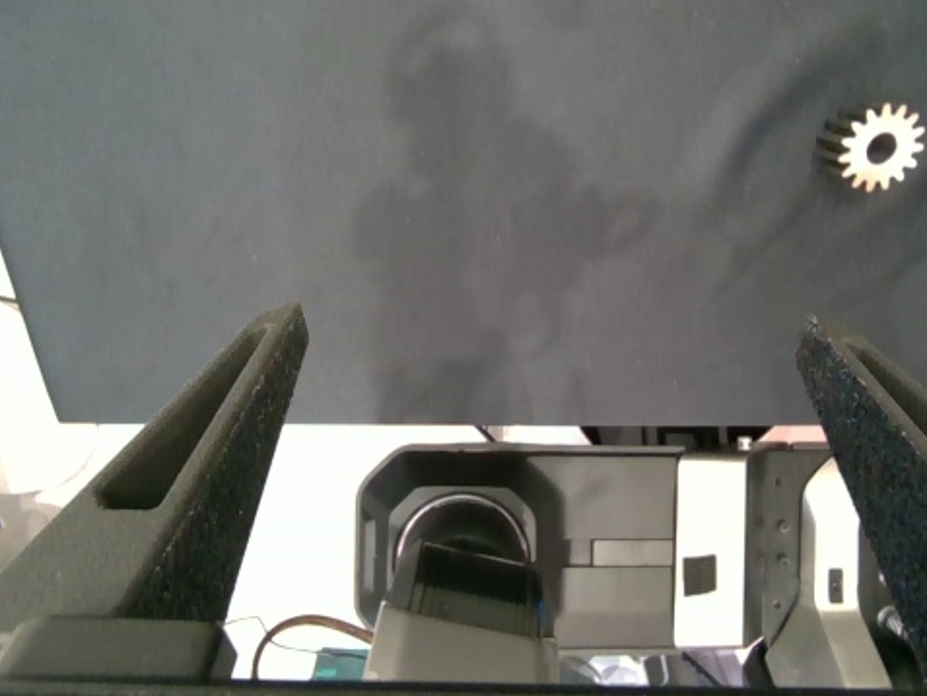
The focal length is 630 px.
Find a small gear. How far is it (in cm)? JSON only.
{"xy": [869, 144], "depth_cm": 31.7}
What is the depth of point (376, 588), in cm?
46.8
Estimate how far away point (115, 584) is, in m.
0.066
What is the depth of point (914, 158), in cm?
33.4
